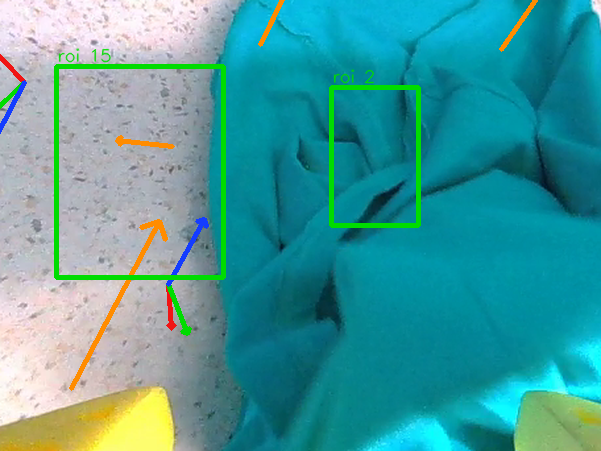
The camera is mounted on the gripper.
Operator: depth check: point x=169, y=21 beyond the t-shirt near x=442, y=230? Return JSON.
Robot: {"result": true}
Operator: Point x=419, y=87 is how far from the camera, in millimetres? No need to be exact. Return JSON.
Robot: {"result_mm": 271}
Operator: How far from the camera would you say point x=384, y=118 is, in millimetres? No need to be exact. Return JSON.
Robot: {"result_mm": 262}
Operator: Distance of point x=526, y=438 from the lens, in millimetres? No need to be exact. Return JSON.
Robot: {"result_mm": 86}
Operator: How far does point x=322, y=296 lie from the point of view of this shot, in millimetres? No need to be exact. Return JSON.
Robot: {"result_mm": 198}
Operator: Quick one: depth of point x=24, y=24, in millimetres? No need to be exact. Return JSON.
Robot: {"result_mm": 240}
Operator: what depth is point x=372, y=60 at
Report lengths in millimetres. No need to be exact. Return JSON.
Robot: {"result_mm": 270}
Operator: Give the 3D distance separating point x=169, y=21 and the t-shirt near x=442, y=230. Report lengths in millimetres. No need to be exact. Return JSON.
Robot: {"result_mm": 175}
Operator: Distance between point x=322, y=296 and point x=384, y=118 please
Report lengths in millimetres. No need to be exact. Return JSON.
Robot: {"result_mm": 109}
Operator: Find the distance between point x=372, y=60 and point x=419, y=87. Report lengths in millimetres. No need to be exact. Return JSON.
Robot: {"result_mm": 29}
